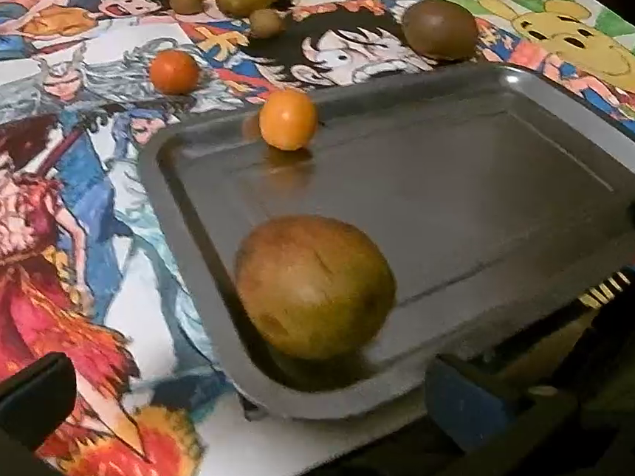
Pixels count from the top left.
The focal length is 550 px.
The direct distance between the brown fruit at pixel x=317, y=288 and the orange fruit at pixel x=288, y=118 works out to 148mm.
The range from the camera to the brown fruit at pixel x=317, y=288 is 180mm.
Width-wise, the orange fruit at pixel x=288, y=118 comes in at 33mm.
The true width of the brown fruit at pixel x=317, y=288 is 57mm.
Along the camera's viewing axis, the metal tray at pixel x=493, y=188 is 296mm out.
